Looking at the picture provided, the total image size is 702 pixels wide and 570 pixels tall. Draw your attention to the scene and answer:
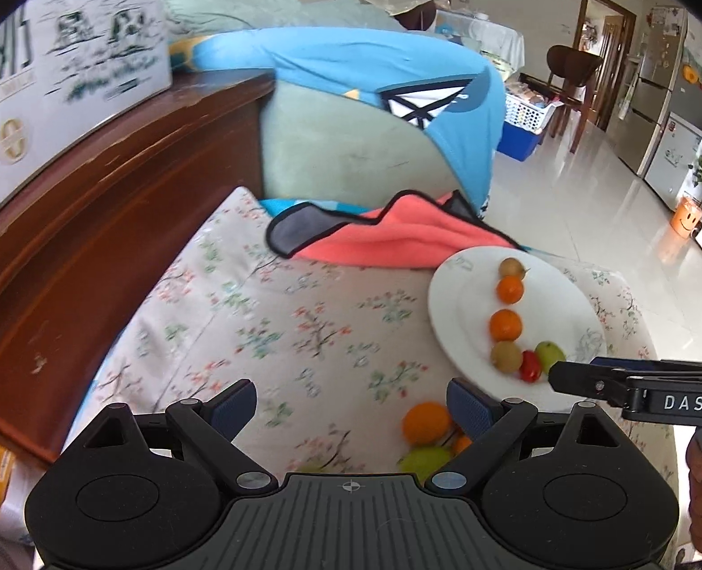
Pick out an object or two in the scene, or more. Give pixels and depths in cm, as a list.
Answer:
- green fruit [425,458]: 19.2 cm
- dark wooden cabinet [106,225]: 20.3 cm

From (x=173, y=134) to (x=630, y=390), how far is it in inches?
14.33

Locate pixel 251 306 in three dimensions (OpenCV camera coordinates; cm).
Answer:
(-9.5, 1.9, 30.8)

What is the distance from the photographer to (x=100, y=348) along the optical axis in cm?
21.4

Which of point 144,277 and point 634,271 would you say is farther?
point 634,271

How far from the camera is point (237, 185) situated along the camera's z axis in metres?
0.391

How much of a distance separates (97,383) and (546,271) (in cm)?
46.6

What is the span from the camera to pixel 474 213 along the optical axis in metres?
0.419

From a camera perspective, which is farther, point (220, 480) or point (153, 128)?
point (153, 128)

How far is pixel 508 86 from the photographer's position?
1346 mm

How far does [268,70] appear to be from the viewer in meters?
0.351

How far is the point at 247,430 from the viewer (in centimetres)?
21.8

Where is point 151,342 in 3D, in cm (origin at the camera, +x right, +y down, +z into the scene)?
(-16.7, 4.6, 24.2)

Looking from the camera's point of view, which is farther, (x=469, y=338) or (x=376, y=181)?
(x=376, y=181)

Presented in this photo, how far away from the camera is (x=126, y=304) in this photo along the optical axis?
0.788 feet

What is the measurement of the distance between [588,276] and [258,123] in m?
0.499

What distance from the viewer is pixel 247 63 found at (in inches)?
14.09

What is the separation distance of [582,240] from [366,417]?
1.249m
